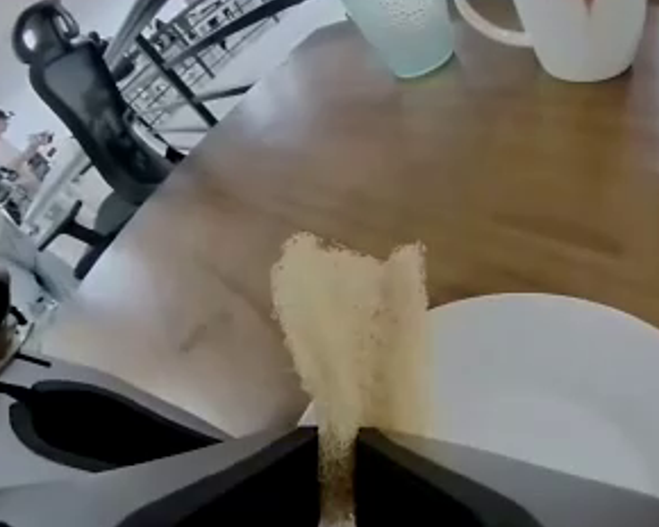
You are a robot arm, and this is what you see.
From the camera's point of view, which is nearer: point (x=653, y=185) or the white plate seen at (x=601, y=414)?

The white plate seen at (x=601, y=414)

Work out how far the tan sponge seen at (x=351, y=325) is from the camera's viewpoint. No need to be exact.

Roughly 111 mm

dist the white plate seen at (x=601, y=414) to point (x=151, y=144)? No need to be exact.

Roughly 1437 mm

